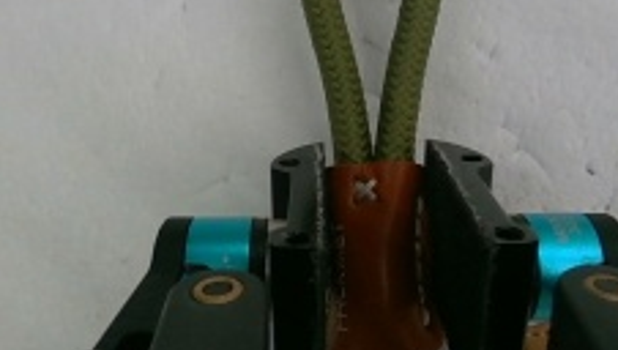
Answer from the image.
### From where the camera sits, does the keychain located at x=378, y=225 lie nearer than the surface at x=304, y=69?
yes

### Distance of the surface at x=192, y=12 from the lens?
13.7 centimeters

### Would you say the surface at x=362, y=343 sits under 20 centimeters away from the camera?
yes

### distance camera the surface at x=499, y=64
12.4 centimeters

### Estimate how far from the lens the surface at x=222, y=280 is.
7.1 centimeters

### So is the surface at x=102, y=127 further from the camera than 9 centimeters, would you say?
yes

